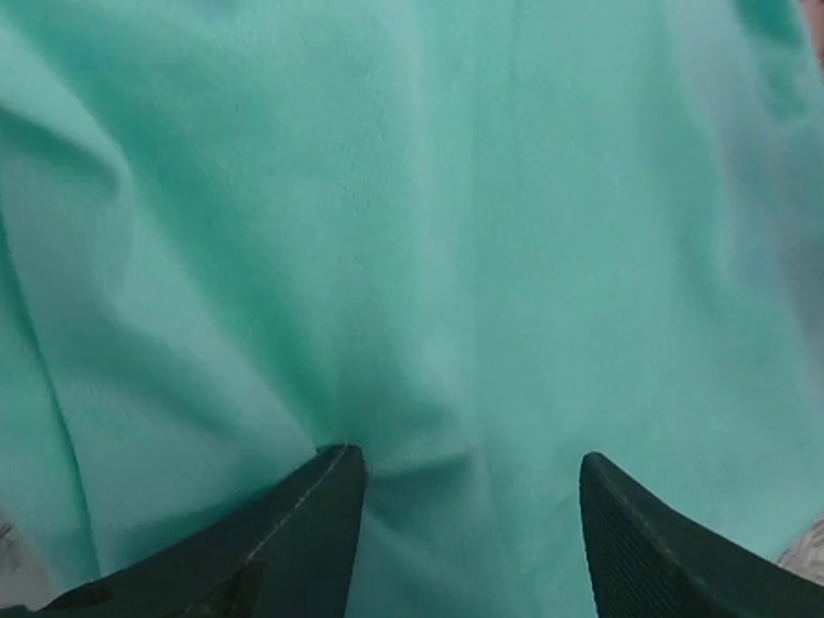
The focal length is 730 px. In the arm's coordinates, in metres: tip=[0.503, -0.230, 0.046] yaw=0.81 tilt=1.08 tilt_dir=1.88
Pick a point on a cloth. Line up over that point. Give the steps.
Cloth: pixel (477, 205)
Spot straight below the gripper: (445, 463)
Offset right in the picture ≈ 0.013 m
Offset up in the picture ≈ 0.058 m
Picture right, in the arm's axes = (cos(yaw), sin(yaw)) = (cos(0.81), sin(0.81)) = (0.689, 0.724)
Picture up, in the arm's axes = (-sin(yaw), cos(yaw)) = (-0.724, 0.689)
Move = offset right * picture right + offset up * picture up = 0.013 * (0.689, 0.724) + 0.058 * (-0.724, 0.689) = (-0.033, 0.049) m
New position = tip + move = (0.503, -0.230) + (-0.033, 0.049) = (0.470, -0.181) m
Distance to move = sqrt((-0.033)^2 + 0.049^2) = 0.059 m
Lined up before moving (within 0.02 m)? 0.059 >= 0.02, so no
